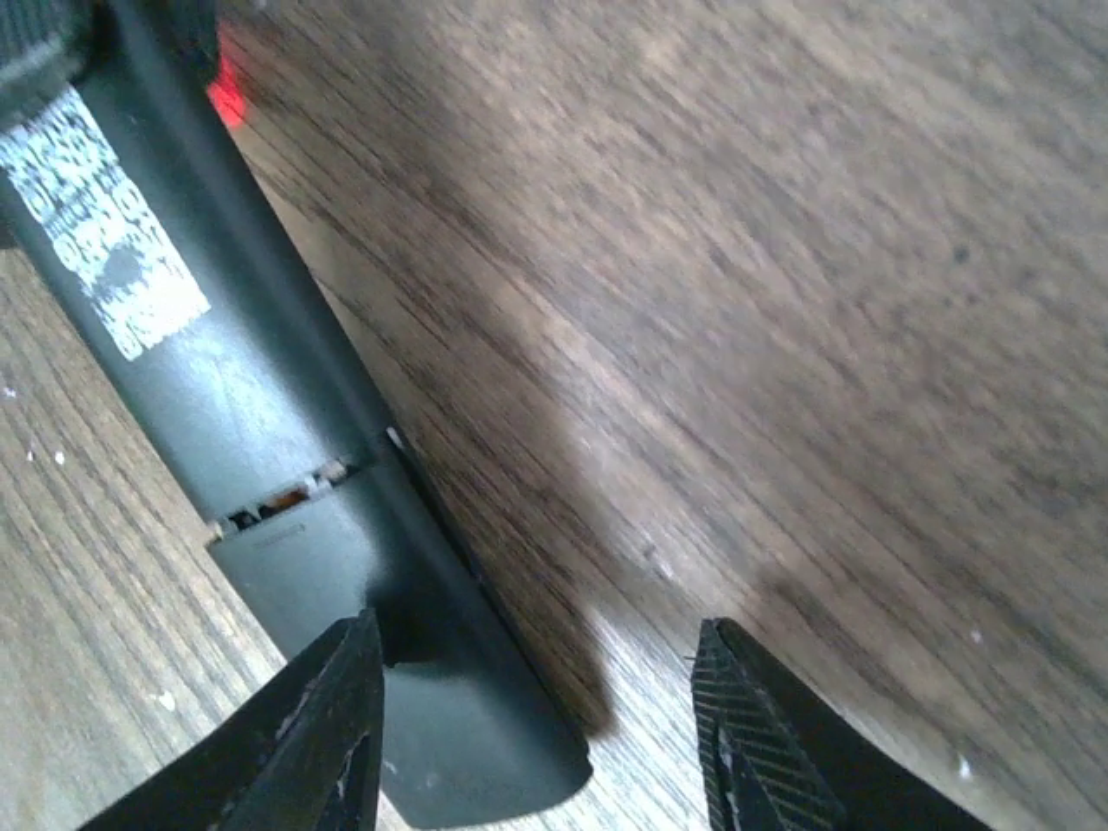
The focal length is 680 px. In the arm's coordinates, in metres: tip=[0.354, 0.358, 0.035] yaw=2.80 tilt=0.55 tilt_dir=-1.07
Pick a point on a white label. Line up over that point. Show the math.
White label: pixel (101, 225)
Spot straight below the gripper: (604, 618)
Offset right in the image ≈ -0.057 m
Offset up in the image ≈ 0.061 m
Image right, in the arm's axes = (cos(yaw), sin(yaw)) = (cos(2.80), sin(2.80)) = (-0.942, 0.335)
Image up, in the arm's axes = (-sin(yaw), cos(yaw)) = (-0.335, -0.942)
Move = offset right * image right + offset up * image up = -0.057 * (-0.942, 0.335) + 0.061 * (-0.335, -0.942) = (0.033, -0.077) m
Goal = tip + move = (0.354, 0.358) + (0.033, -0.077) = (0.387, 0.281) m
Length of the move = sqrt(0.033^2 + (-0.077)^2) = 0.084 m
Lined up to begin with (within 0.02 m)? 0.084 >= 0.02, so no
